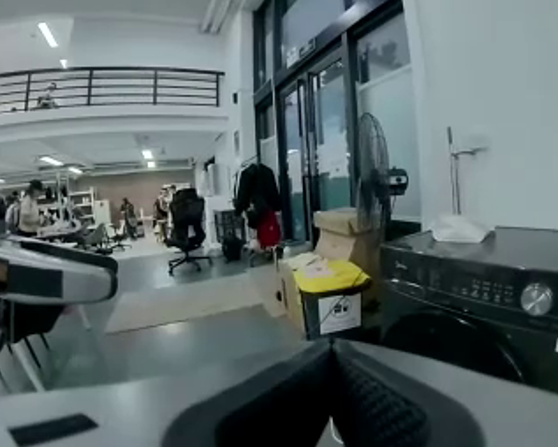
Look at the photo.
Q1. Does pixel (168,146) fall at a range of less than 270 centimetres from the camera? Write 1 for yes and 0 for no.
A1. 0

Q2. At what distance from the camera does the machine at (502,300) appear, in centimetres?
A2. ~44.5 centimetres.

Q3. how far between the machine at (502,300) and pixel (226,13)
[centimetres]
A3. ~642.9 centimetres.

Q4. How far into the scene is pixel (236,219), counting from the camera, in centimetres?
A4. ~473.9 centimetres.

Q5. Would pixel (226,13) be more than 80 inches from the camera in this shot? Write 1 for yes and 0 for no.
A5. 1

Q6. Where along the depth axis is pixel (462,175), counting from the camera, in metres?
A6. ~1.176 metres.

